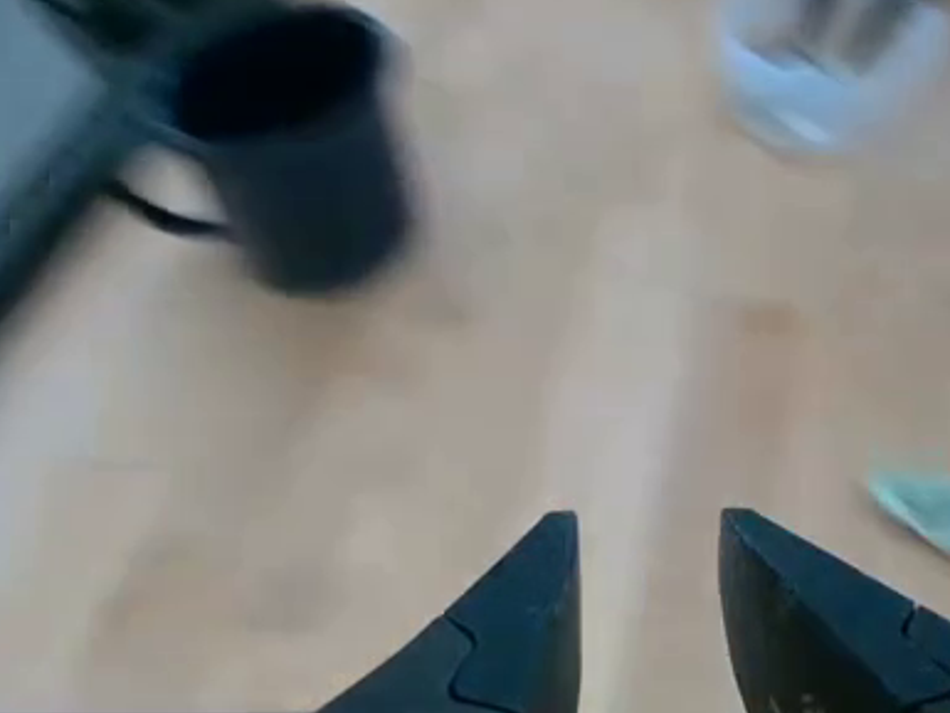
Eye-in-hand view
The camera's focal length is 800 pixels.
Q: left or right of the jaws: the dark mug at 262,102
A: left
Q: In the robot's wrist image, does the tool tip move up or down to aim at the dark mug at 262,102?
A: up
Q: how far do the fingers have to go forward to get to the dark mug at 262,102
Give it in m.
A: 0.284 m
